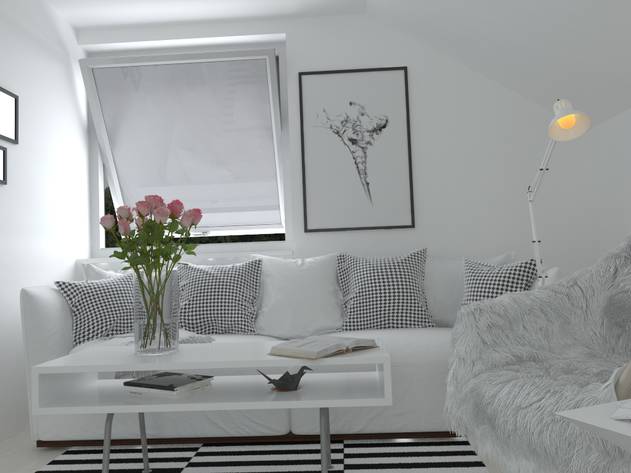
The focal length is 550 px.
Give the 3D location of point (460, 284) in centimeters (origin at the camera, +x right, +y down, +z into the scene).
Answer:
(80, 27, 300)

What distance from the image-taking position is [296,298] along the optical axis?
3012 millimetres

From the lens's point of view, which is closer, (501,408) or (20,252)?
(501,408)

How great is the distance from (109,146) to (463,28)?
8.18 feet

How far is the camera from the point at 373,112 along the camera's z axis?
3.61 m

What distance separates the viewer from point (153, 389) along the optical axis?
1934mm

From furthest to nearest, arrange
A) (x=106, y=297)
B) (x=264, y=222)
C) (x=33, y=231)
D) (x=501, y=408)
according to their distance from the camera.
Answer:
(x=264, y=222) > (x=33, y=231) > (x=106, y=297) > (x=501, y=408)

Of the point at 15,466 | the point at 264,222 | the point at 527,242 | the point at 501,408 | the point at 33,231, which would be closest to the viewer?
the point at 501,408

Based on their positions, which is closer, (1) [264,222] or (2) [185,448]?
(2) [185,448]

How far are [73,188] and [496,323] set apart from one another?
2892mm

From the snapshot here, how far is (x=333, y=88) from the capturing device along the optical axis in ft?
11.9

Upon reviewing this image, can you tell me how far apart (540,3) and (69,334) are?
2823mm

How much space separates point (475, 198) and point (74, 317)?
8.18 ft

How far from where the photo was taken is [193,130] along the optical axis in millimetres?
3823

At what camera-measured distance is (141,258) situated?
1.95 m

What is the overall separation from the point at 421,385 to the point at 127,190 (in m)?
2.65

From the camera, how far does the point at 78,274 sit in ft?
11.8

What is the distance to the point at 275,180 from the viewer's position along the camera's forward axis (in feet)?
13.0

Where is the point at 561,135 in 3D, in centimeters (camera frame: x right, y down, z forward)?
(88, -36, 196)

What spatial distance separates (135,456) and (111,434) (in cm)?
18

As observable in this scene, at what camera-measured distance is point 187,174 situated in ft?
13.0

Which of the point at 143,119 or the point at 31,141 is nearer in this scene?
the point at 31,141

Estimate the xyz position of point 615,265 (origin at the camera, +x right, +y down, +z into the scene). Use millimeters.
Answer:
(1051, 102, 1912)
